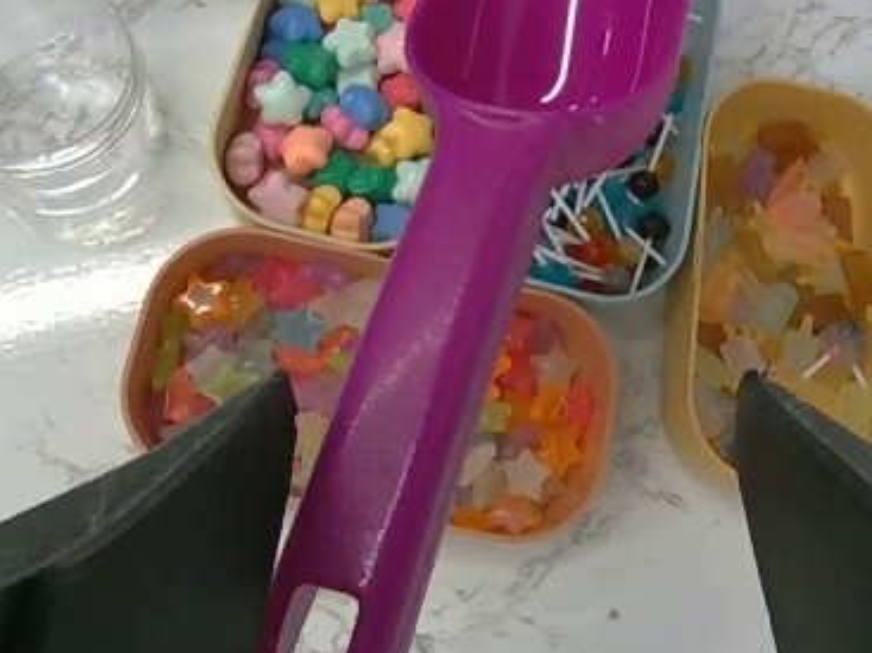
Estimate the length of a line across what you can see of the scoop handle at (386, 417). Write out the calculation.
Physical size ≈ 2.1 cm
Edge pixels: (339, 403), (466, 443)
Size in the image = sqrt((466 - 339)^2 + (443 - 403)^2) = 133 px
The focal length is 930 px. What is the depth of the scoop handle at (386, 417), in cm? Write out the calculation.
Depth = focal length * physical size / size in the image = 930 * 2.1 / 133 = 14.7 cm
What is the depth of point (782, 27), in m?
0.496
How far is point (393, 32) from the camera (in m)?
0.415
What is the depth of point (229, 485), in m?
0.118
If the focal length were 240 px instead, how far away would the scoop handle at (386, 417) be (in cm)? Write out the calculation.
Depth = focal length * physical size / size in the image = 240 * 2.1 / 133 = 3.8 cm
